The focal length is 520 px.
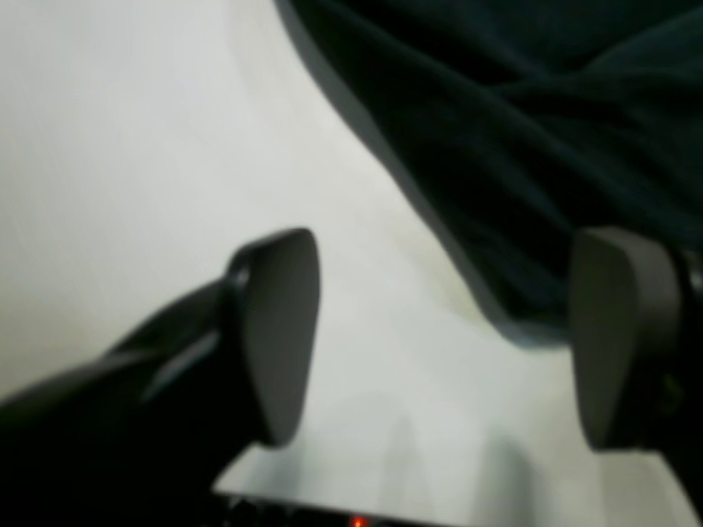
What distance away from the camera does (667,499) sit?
13.6 centimetres

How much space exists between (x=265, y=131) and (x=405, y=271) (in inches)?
2.50

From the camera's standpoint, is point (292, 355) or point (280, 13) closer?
point (292, 355)

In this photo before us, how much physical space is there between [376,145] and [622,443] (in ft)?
0.397

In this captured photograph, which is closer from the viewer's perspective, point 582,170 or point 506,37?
point 582,170

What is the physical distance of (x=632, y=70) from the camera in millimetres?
145

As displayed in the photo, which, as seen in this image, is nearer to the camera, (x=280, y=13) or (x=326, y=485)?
(x=326, y=485)

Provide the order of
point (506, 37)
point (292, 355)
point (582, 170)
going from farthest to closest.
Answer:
point (506, 37) → point (582, 170) → point (292, 355)

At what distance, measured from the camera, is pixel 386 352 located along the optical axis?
15.5 cm

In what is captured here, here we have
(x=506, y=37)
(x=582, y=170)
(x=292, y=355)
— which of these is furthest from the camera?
(x=506, y=37)

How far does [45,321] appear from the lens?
0.538ft

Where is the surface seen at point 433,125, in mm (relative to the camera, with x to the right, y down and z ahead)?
(24, -40, 152)

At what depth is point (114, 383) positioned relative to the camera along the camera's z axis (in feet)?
0.228

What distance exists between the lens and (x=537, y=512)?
0.139m

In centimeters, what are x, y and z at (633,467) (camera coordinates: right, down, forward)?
(8.3, 6.1, 14.0)

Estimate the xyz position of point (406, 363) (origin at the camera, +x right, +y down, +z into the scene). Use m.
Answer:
(0.017, 0.030, 0.153)

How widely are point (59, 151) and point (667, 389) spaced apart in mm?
179

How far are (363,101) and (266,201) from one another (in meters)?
0.045

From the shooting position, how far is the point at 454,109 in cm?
14.9

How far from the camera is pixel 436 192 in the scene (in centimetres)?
15.7

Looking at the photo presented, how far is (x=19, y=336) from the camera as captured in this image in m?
0.163

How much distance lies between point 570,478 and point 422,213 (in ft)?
0.303

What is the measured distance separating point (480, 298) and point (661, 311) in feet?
0.286
